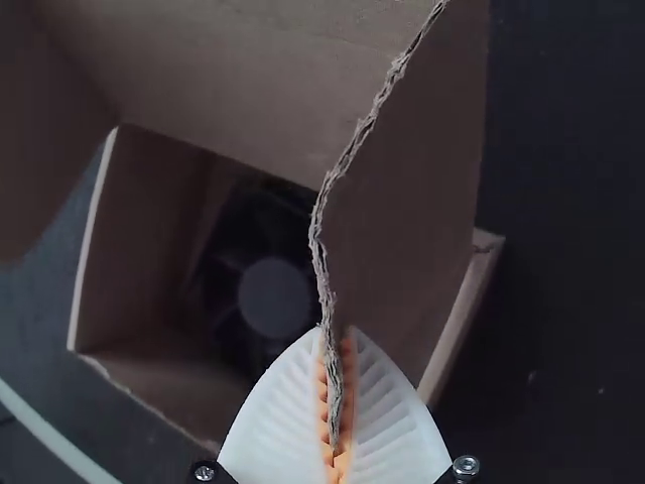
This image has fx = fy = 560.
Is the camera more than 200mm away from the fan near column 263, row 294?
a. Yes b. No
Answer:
a
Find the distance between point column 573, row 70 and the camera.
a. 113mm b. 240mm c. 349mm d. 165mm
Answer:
b
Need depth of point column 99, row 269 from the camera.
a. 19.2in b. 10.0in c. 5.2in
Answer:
b
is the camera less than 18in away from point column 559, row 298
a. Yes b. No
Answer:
a
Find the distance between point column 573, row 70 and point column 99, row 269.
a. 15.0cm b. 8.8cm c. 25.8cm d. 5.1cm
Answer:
c
